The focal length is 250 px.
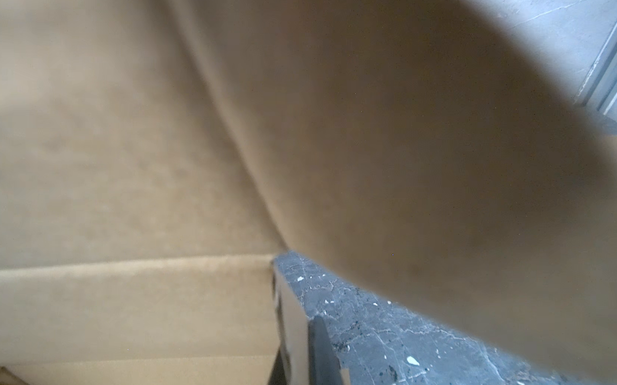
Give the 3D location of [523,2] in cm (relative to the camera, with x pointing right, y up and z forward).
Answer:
(31.9, 26.4, 36.5)

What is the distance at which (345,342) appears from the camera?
22.8 cm

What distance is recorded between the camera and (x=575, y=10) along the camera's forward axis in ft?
1.22

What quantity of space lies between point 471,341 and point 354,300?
10.0cm

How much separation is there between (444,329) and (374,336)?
0.198 feet

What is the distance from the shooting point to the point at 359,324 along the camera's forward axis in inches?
9.30

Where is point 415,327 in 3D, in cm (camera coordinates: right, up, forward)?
(9.6, -11.3, 22.7)

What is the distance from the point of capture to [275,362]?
0.228ft

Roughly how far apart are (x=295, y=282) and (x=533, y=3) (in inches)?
19.96

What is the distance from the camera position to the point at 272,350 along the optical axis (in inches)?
5.56

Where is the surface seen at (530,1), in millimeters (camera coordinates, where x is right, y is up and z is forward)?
(329, 265, 364)

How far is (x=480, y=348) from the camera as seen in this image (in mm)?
210

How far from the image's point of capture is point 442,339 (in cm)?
21.8

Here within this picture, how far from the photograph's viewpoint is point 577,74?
0.43 meters

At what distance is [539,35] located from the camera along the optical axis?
0.39m
